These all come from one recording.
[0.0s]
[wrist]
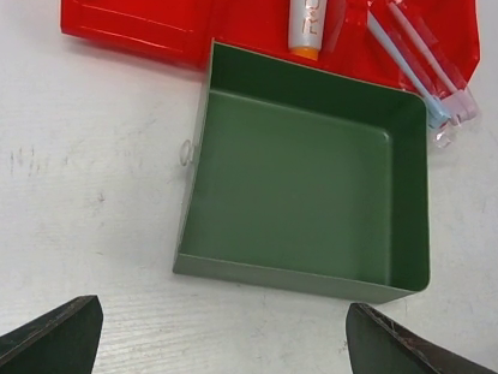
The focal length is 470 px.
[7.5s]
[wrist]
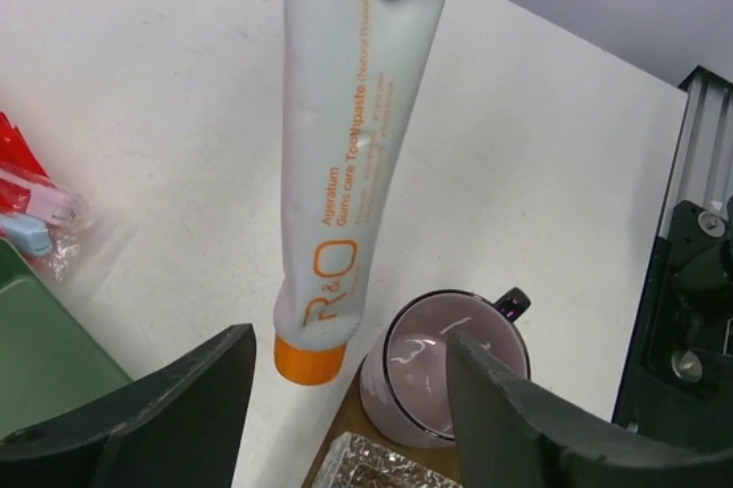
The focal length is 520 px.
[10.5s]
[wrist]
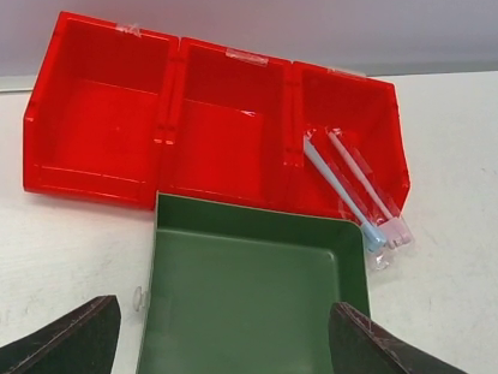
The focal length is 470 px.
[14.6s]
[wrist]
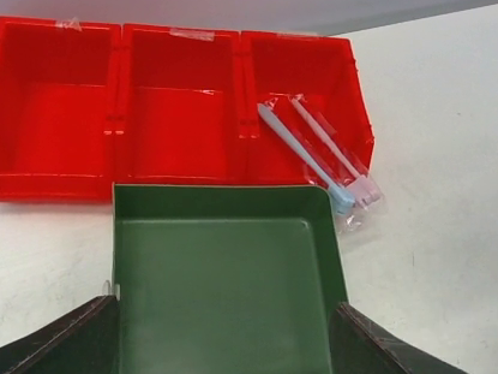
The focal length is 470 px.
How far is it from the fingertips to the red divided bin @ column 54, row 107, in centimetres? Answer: Around 44.3 cm
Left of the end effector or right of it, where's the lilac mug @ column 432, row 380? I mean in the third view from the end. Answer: Right
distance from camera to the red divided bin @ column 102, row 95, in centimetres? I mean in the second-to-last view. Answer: Around 51.5 cm
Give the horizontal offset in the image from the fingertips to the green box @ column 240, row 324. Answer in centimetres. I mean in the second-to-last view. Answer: 0.5 cm right
